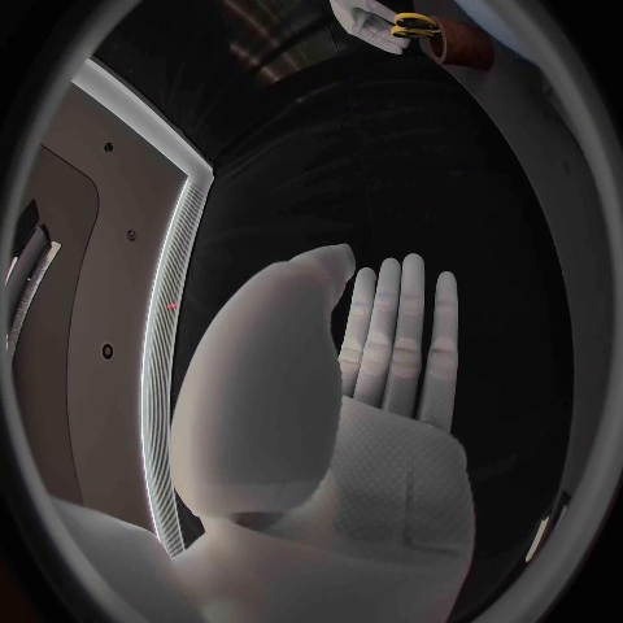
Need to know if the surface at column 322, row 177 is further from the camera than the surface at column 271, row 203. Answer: No
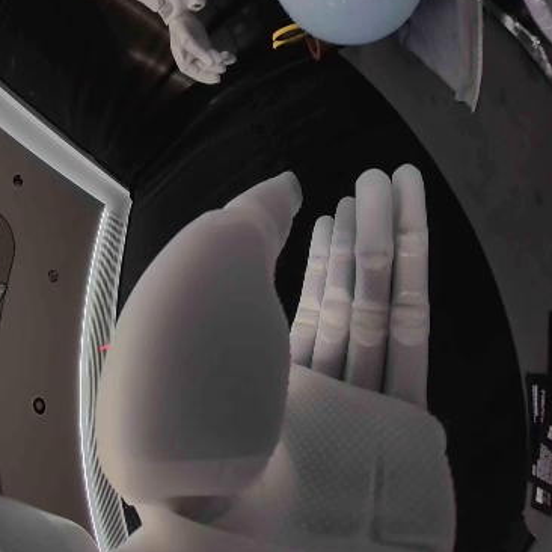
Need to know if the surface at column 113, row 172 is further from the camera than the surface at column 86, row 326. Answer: Yes
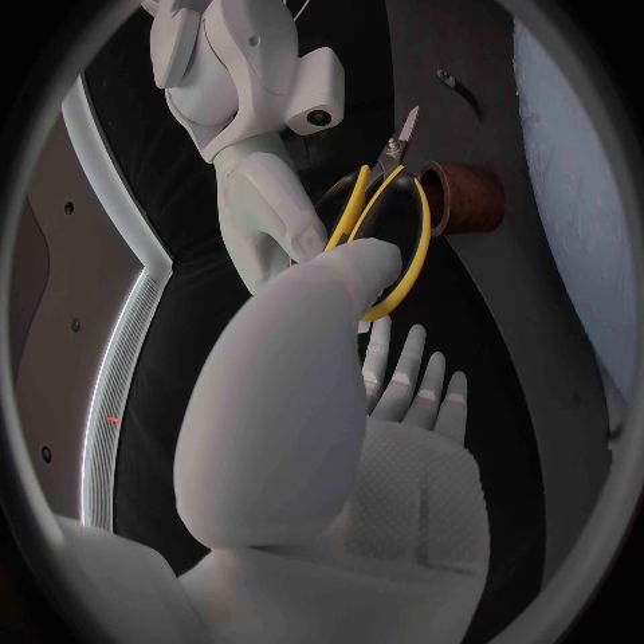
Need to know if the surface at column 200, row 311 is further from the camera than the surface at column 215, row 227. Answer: No
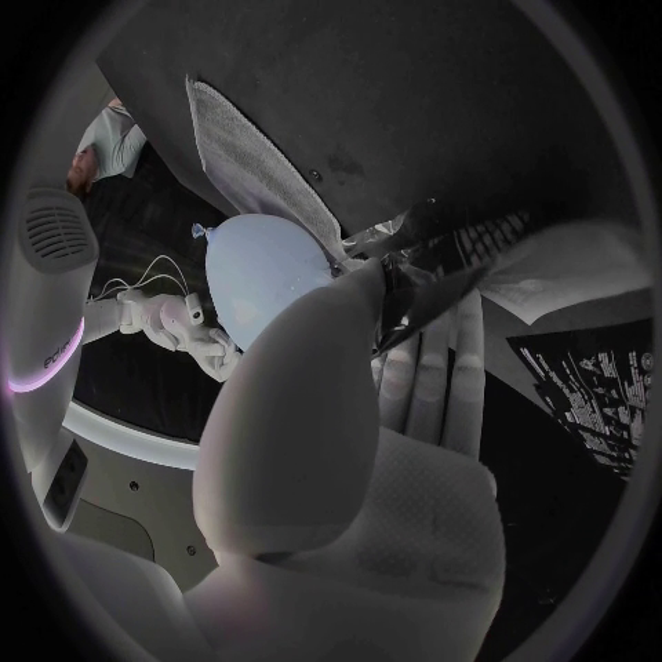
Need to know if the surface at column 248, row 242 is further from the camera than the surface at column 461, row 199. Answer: Yes
